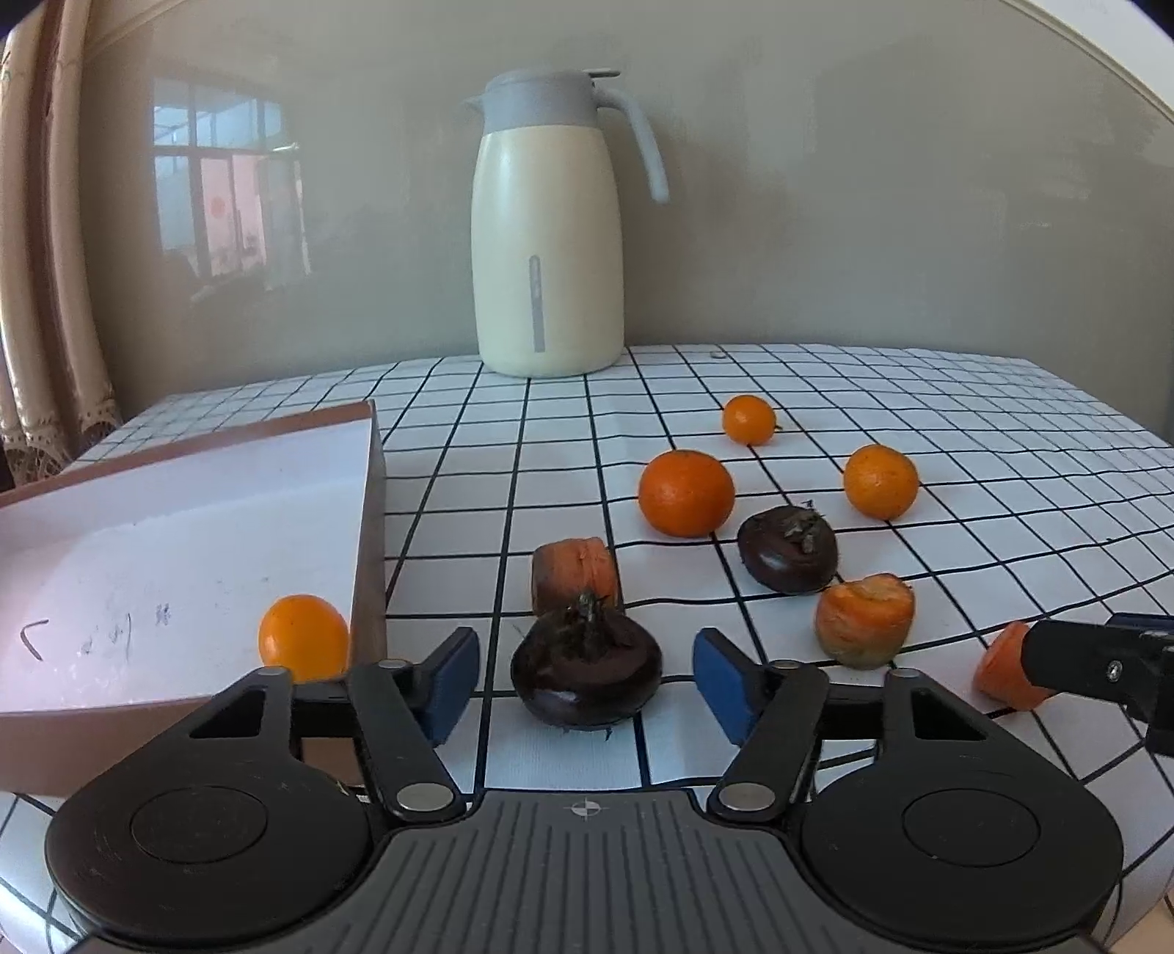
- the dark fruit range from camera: 149 mm
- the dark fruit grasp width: 40 mm
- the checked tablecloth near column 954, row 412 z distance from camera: 378 mm
